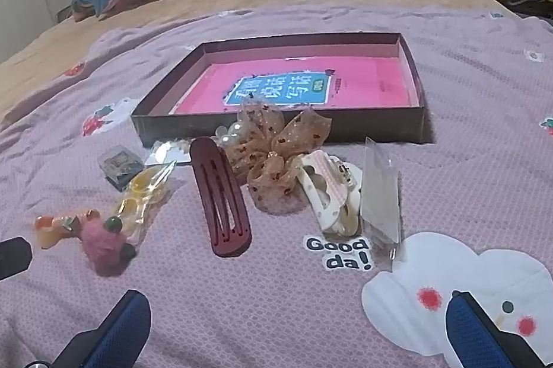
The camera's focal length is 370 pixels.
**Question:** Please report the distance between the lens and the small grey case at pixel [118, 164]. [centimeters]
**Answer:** 33

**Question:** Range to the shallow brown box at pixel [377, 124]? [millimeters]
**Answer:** 326

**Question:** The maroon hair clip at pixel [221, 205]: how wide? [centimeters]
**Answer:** 3

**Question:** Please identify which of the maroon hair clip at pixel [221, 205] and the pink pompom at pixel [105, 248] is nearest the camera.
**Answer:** pink pompom

